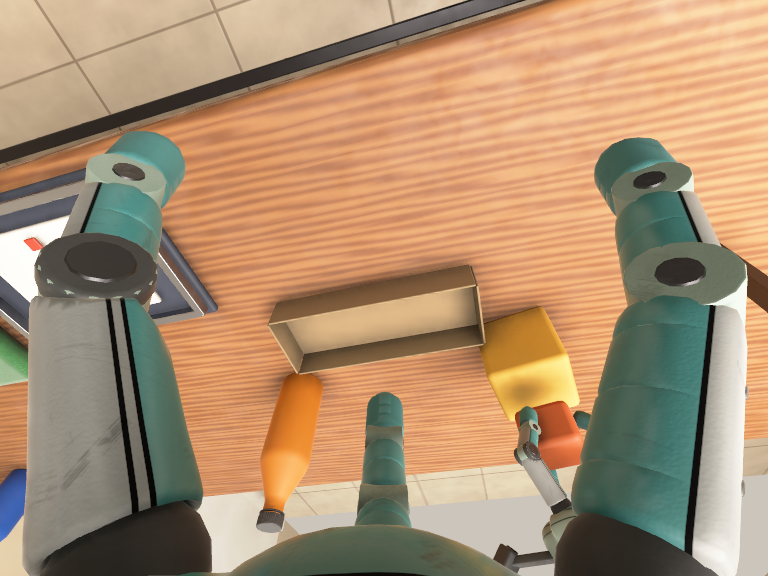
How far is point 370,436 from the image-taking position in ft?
0.52

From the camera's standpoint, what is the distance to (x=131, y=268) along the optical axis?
0.07 metres

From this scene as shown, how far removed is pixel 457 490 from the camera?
2597 millimetres

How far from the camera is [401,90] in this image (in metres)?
0.35

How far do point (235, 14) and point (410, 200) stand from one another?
3.047 feet

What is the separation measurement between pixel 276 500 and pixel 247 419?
0.860 feet

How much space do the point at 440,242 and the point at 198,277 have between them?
327mm

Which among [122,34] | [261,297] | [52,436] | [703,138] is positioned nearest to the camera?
[52,436]

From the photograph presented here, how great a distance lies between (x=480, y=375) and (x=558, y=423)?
218 mm

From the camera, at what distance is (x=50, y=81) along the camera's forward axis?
105.8 cm

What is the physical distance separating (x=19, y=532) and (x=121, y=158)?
195.6 cm

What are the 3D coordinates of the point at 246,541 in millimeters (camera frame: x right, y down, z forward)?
(-931, 1717, 2433)

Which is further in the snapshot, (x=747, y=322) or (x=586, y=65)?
(x=747, y=322)

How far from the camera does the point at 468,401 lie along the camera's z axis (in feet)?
2.11

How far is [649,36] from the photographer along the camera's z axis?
1.045ft

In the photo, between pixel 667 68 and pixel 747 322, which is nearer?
pixel 667 68

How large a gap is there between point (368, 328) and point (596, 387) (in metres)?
0.41

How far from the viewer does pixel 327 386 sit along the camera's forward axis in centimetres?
62.5

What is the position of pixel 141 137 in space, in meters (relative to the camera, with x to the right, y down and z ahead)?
(-0.068, -0.042, 0.100)

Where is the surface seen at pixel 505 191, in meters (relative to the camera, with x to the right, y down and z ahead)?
(0.138, -0.109, 0.407)

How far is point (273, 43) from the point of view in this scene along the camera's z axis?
3.254ft

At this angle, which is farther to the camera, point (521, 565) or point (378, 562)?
point (521, 565)

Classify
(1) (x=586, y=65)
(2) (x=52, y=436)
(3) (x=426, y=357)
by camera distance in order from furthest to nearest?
(3) (x=426, y=357) > (1) (x=586, y=65) > (2) (x=52, y=436)
